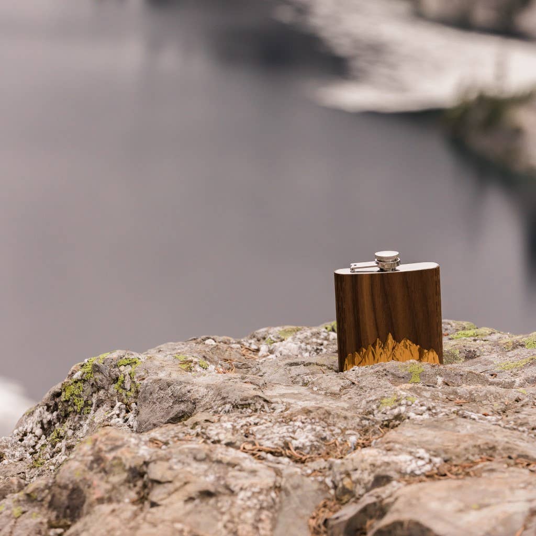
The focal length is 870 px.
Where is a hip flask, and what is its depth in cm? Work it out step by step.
Position in the image: (388, 312)
Edge pixels: (338, 359), (438, 265)
Apparent span = √((438 - 338)² + (359 - 265)²) = 137 px
True span ≈ 12.1 cm
Distance = focal length · true span / apparent span = 870 · 12.1 / 137 = 76.8 cm
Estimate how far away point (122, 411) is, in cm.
69.3
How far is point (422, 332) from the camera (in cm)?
77.1
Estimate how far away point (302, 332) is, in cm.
87.8
